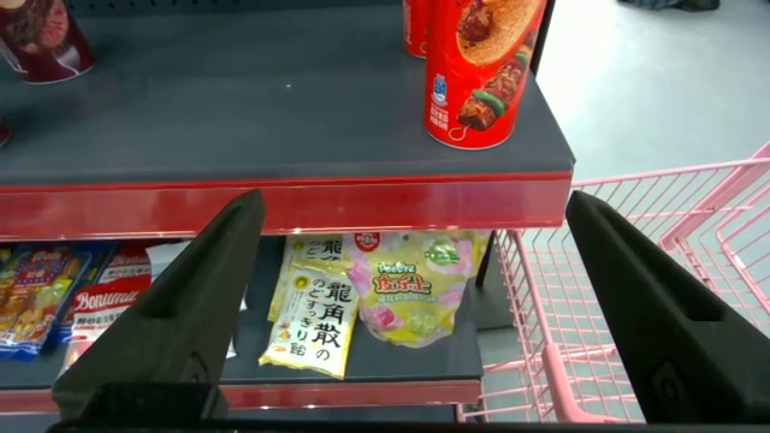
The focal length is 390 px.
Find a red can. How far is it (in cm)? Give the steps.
Position in the image: (479, 66)
Edge pixels: (426, 66), (526, 77)
Size in pixels = √((526 - 426)² + (77 - 66)²) = 101 px
Physical size ≈ 6.4 cm
Distance from the camera = focal length × physical size / size in pixels = 390 × 6.4 / 101 = 24.7 cm
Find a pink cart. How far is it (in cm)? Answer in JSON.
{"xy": [712, 207], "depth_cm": 60.6}
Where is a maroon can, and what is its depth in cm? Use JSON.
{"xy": [42, 36], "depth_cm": 33.4}
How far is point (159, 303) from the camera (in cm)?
8.0
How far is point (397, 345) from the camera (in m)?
0.609
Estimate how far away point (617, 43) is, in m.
2.080
